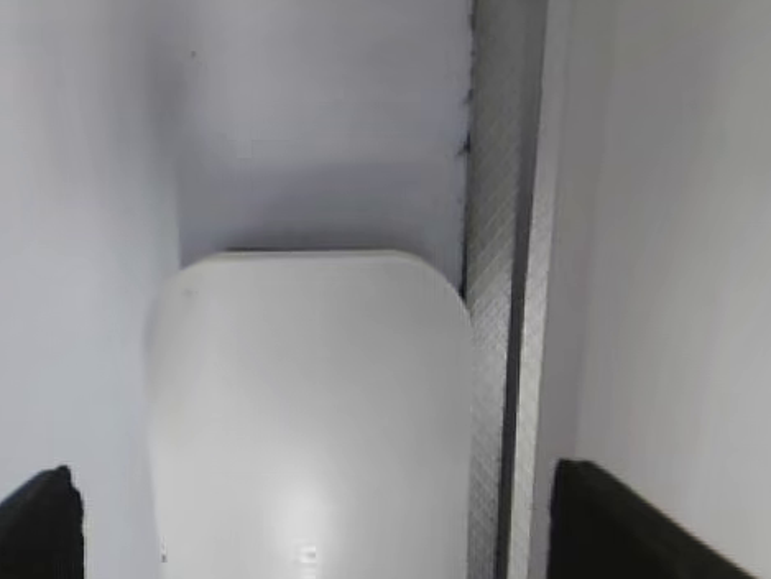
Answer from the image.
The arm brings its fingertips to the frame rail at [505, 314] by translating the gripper 4.2 cm to the right, 0.9 cm up and 5.9 cm forward.
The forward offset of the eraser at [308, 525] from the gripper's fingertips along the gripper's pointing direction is 5.6 cm.
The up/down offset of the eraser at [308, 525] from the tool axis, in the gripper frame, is 4.4 cm down.
